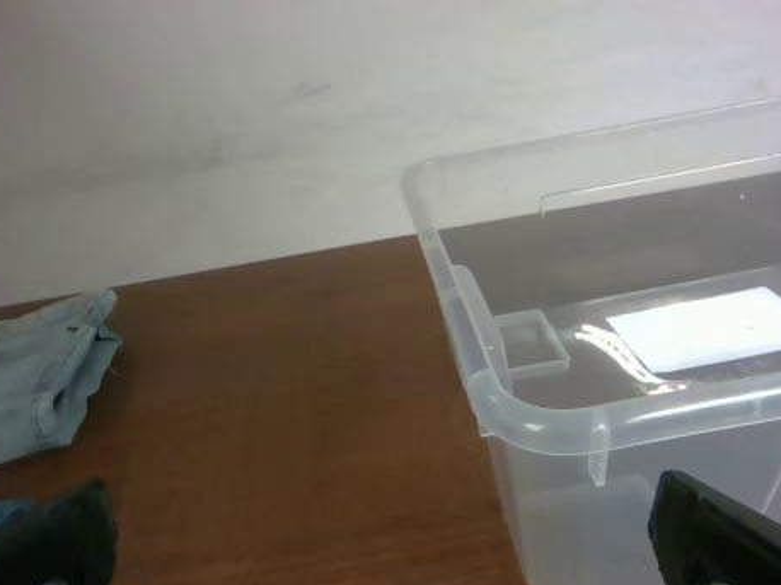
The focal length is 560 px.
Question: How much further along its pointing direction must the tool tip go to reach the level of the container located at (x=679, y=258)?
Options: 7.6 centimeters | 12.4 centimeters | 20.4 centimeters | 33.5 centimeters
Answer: 33.5 centimeters

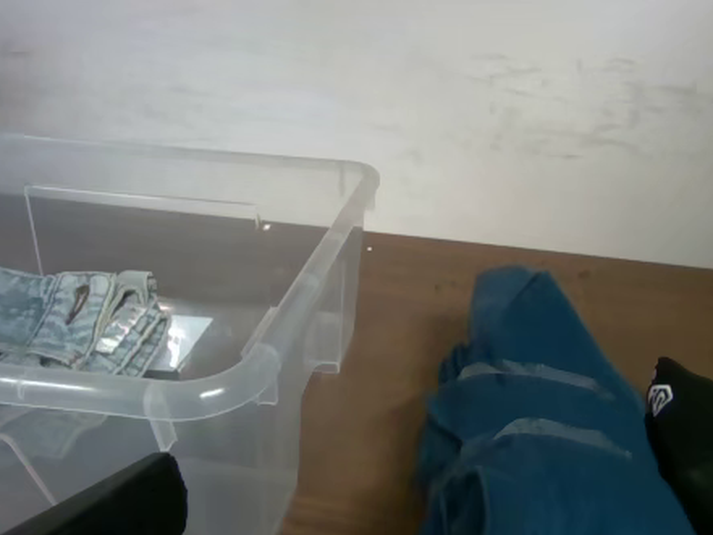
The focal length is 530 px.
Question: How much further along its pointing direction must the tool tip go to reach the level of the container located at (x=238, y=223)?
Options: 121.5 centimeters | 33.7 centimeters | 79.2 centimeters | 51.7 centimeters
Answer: 33.7 centimeters

